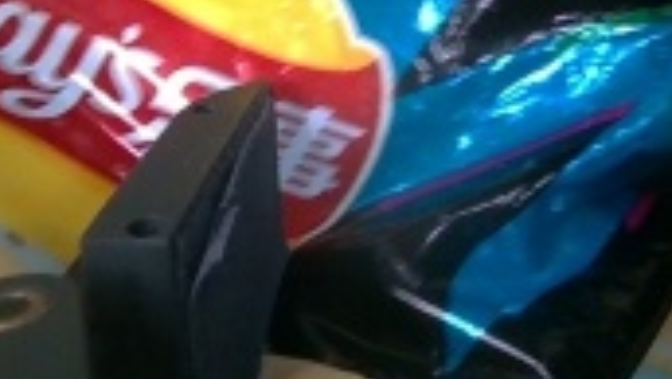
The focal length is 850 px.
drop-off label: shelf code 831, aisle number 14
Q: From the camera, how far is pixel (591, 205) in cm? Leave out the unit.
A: 10.4
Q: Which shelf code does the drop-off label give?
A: The label gives shelf code 831.
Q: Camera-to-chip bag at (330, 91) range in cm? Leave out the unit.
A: 11.3
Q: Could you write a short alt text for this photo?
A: A close-up of a black gripper finger in front of a shiny Lay's chip bag.
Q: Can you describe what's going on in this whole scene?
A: A dark gripper part stands in the foreground, partly blocking the logo on a glossy, crinkled snack package. The package is mostly blue and black with a yellow and red emblem, thin pink accents and bright reflections. The picture is close up and rather blurry.
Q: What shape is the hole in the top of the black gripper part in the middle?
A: The hole is round, looking slightly oval from this angle.
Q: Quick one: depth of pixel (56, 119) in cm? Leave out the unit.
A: 11.6
